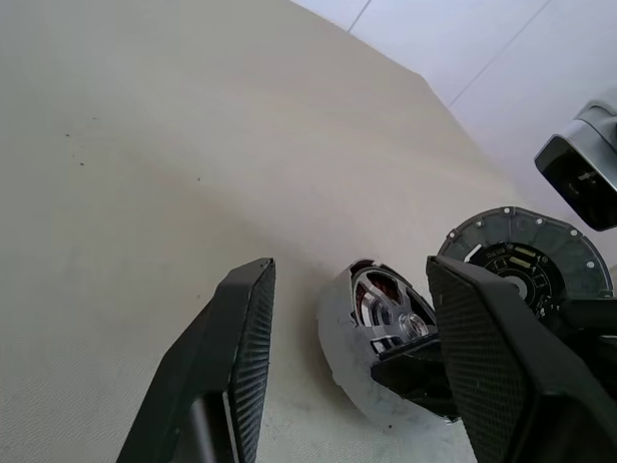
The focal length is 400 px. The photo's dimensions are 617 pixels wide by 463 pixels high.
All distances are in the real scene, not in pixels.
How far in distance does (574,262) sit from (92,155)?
0.220 meters

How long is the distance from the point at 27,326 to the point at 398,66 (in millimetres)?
735

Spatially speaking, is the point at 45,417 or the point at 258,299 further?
the point at 45,417

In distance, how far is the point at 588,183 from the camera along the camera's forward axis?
0.147 meters

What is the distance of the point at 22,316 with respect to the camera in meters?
0.133

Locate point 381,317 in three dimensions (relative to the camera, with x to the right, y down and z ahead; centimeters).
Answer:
(3.6, 4.3, 19.8)

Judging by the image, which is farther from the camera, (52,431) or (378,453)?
(378,453)

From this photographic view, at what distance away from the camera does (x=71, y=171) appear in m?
0.178

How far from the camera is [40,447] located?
116mm

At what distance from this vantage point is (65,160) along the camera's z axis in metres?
0.180

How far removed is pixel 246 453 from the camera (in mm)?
69

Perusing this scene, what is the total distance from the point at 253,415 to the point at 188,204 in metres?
0.151

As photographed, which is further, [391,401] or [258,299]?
[391,401]

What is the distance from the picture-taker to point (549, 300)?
0.160 m

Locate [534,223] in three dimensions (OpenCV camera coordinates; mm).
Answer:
(96, -3, 166)

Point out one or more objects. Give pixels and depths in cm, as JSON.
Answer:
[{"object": "lid", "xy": [549, 243], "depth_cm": 16.0}]

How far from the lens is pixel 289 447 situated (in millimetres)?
160

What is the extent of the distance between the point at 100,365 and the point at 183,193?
0.099m
